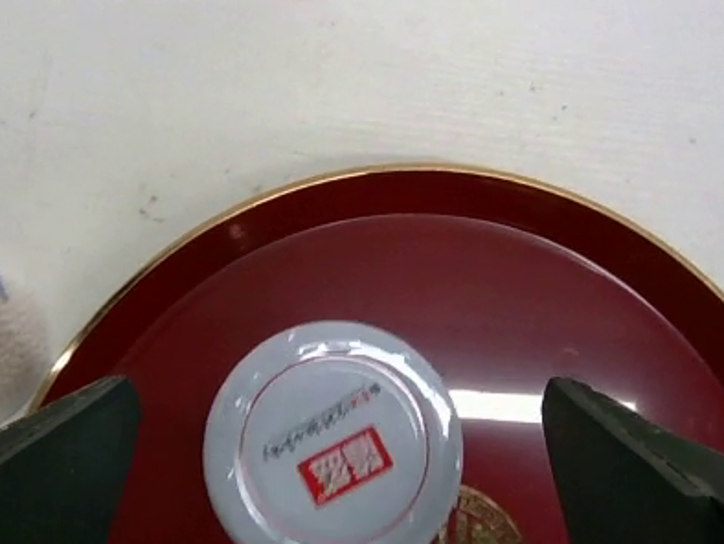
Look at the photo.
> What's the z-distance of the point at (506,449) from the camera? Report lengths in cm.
26.8 centimetres
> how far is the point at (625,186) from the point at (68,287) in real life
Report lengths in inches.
9.1 inches
